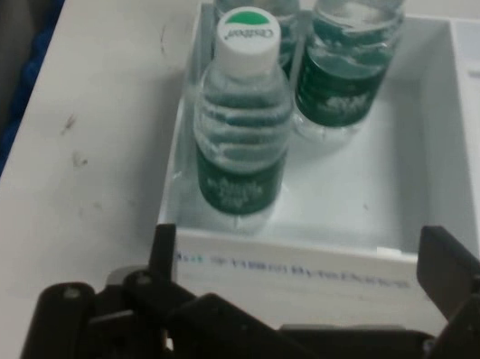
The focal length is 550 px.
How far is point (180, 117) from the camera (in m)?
0.377
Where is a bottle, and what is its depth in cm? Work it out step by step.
Pixel: (242, 119)
Endpoints: (195, 114), (290, 123)
Apparent size = sqrt((290 - 195)**2 + (123 - 114)**2) = 95 px
Physical size ~ 5.5 cm
Depth = focal length * physical size / apparent size = 550 * 5.5 / 95 = 31.8 cm
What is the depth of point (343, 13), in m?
0.340
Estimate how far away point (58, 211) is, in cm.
42.7
